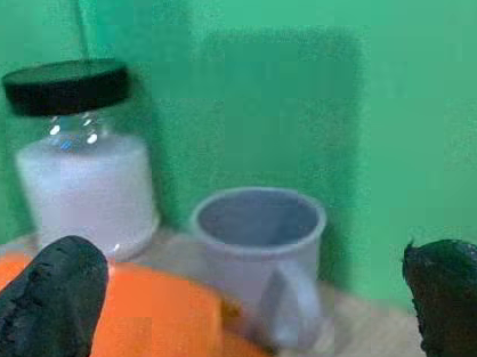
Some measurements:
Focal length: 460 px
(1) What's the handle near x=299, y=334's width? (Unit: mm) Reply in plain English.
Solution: The handle near x=299, y=334 is approximately 38 mm in width.
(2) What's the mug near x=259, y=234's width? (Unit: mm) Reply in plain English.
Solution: The mug near x=259, y=234 is approximately 69 mm in width.
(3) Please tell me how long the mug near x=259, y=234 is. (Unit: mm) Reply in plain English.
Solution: At full length, the mug near x=259, y=234 measures close to 110 mm.
